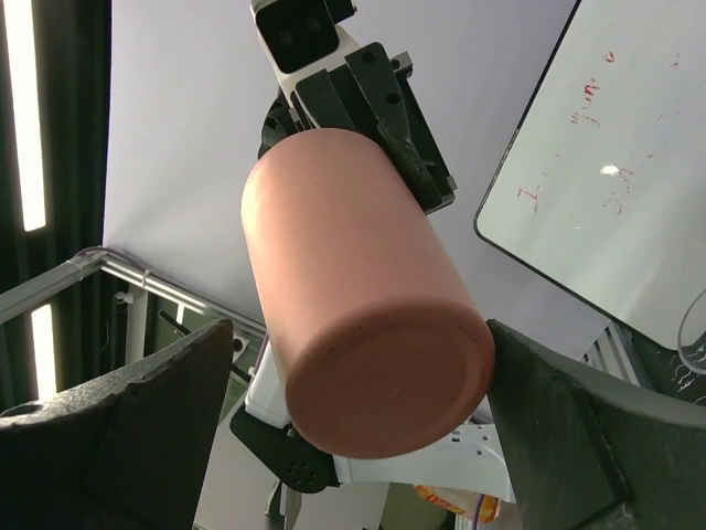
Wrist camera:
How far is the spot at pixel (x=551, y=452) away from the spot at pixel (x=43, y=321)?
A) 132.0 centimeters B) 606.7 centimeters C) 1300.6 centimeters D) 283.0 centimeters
D) 283.0 centimeters
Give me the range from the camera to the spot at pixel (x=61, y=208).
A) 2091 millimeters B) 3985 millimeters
A) 2091 millimeters
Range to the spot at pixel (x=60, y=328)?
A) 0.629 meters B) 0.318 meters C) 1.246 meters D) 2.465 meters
D) 2.465 meters
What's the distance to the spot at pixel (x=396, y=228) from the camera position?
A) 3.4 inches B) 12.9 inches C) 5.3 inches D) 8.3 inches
C) 5.3 inches
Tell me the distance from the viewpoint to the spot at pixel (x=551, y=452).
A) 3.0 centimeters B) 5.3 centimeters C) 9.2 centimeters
C) 9.2 centimeters
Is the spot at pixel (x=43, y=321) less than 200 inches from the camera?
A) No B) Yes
B) Yes
